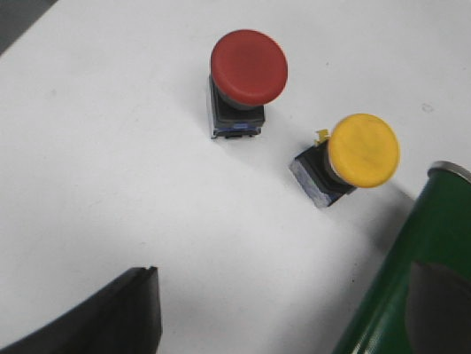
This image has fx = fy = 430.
Suppose an object were set at the exact midpoint of the yellow button at 363,142 and the red button at 249,64. Would it show up right of the yellow button at 363,142 in the image?
1. no 2. yes
Answer: 1
If this image were shown on a transparent display and viewed from its front, is the yellow button at 363,142 to the left or right of the red button at 249,64?
1. right 2. left
Answer: 1
